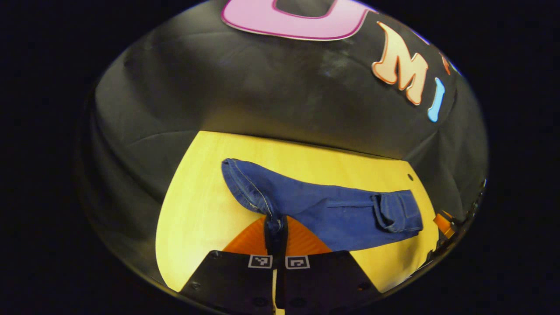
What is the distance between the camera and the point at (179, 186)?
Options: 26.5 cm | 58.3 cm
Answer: 26.5 cm
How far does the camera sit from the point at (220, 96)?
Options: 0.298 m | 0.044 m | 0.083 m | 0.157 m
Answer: 0.298 m
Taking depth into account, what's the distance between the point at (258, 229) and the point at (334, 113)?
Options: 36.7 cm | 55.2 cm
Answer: 36.7 cm
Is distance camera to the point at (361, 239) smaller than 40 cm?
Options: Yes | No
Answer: Yes
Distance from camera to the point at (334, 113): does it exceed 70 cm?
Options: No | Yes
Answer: No
